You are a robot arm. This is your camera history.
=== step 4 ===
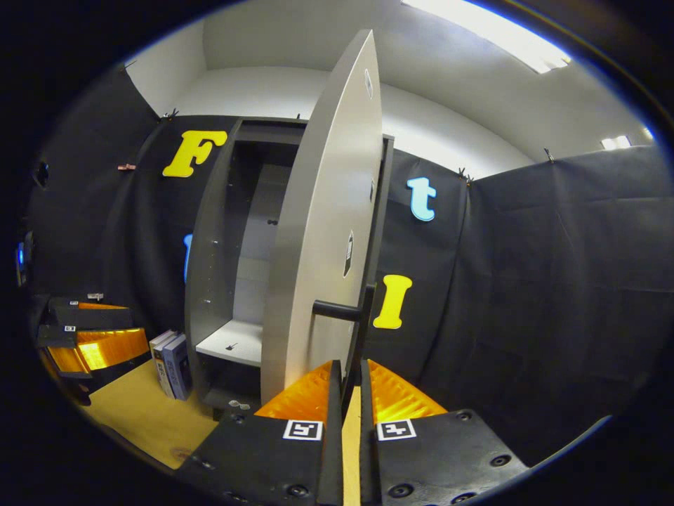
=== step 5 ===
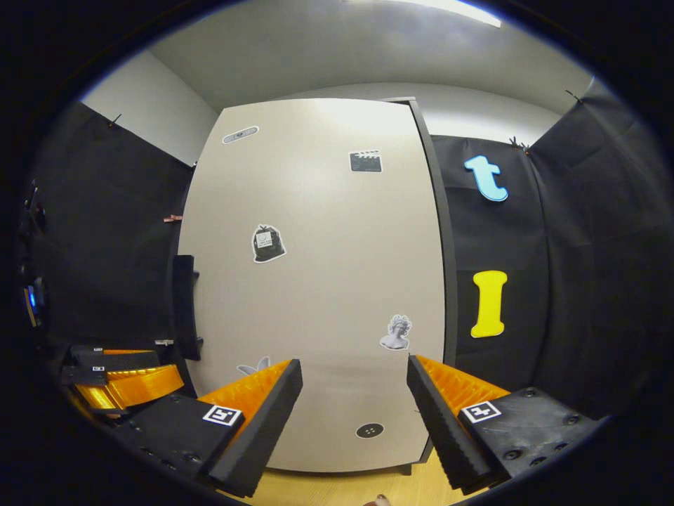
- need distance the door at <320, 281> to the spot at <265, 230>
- 117 mm.
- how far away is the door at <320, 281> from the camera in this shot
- 298 mm.
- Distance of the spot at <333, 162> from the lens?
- 335 mm.
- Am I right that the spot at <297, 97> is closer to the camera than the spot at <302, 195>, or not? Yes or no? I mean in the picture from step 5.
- No.
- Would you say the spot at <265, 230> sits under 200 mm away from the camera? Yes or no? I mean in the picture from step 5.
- No.
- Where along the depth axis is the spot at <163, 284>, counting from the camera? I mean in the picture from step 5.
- 896 mm.
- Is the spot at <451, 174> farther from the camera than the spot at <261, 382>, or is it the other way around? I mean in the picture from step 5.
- The spot at <451, 174>.
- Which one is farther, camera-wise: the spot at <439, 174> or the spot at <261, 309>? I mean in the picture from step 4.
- The spot at <439, 174>.
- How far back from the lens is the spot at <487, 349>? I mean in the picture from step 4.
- 862 mm.
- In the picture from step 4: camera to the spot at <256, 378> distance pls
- 612 mm.
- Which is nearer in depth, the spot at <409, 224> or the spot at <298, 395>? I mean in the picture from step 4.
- The spot at <298, 395>.
